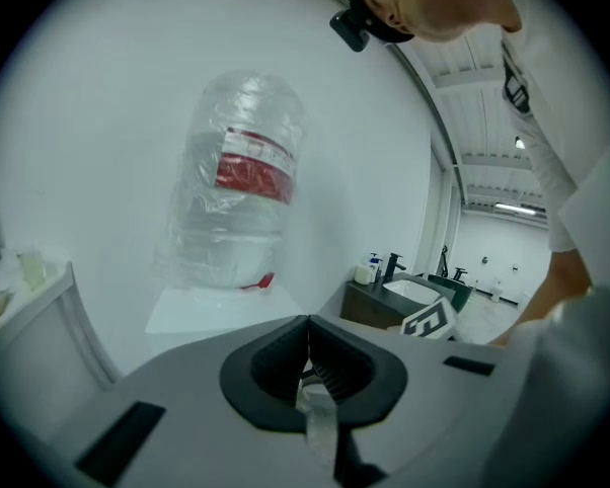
Distance of the bottle near (x=240, y=180) from camera < 400 millimeters? Return JSON.
=> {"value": true}
In terms of depth, which comes first from the camera: the spot at (x=413, y=158) or the spot at (x=246, y=308)? Return JSON.
=> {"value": "spot at (x=246, y=308)"}
What's the as-the-crow-flies distance from the spot at (x=382, y=150) to the spot at (x=246, y=308)? Measure in mm. Return JSON.
=> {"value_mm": 1008}
I wonder if the spot at (x=354, y=286) is further away from the camera than the spot at (x=445, y=198). Return JSON.
=> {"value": false}
the depth at the spot at (x=382, y=150)? Measure in mm. Return JSON.
=> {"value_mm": 759}
